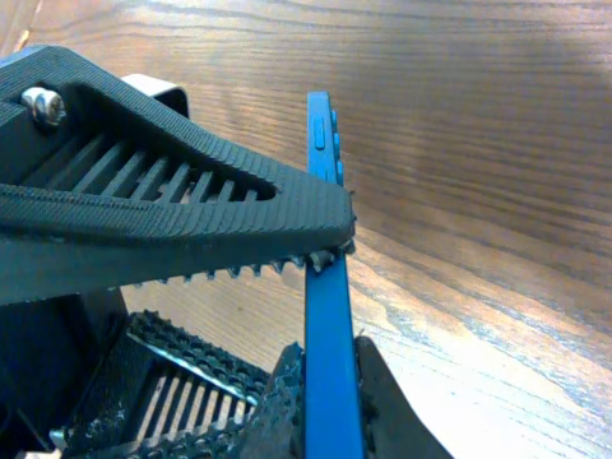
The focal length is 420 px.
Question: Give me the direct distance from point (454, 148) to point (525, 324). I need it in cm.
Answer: 10.3cm

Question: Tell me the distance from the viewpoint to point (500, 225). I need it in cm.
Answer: 21.3cm

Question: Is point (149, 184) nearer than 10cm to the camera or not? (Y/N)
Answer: Y

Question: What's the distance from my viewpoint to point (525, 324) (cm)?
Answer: 19.7cm

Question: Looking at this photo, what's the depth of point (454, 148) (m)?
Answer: 0.236m

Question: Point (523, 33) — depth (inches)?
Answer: 9.0in

